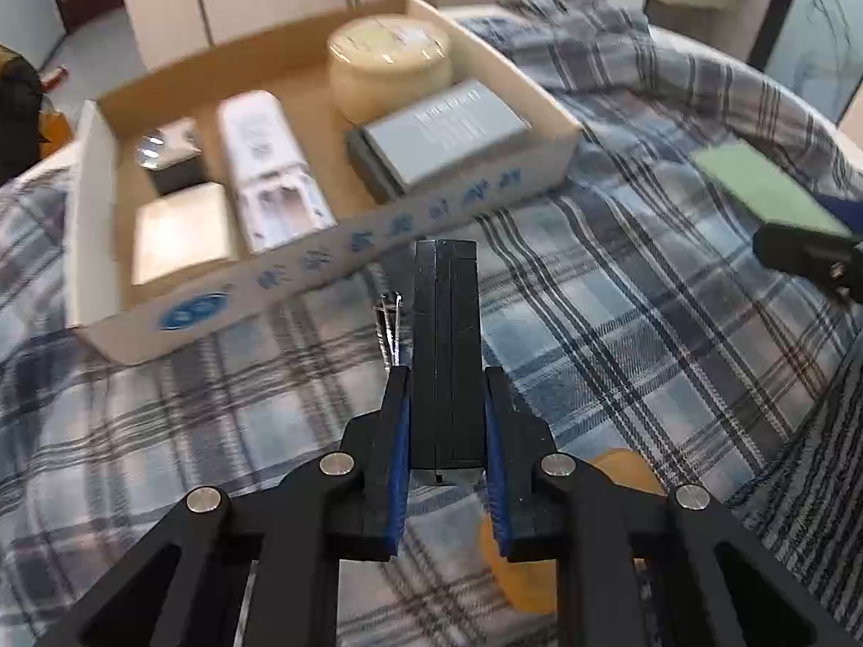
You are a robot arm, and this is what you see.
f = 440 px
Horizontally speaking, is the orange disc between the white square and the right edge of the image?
yes
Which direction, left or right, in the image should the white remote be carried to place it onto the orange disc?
right
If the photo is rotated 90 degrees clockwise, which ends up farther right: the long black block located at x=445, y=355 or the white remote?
the white remote
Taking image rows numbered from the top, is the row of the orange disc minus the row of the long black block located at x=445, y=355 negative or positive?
positive
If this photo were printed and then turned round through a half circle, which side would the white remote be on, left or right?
right
